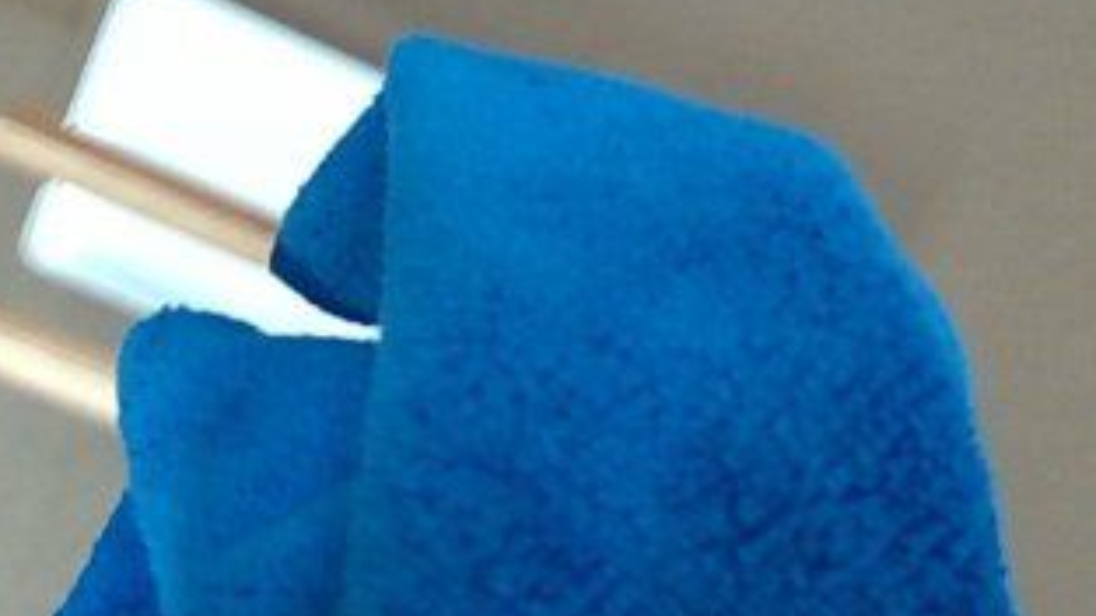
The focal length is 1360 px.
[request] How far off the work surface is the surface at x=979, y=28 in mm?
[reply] about 0 mm
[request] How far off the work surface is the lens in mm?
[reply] about 432 mm
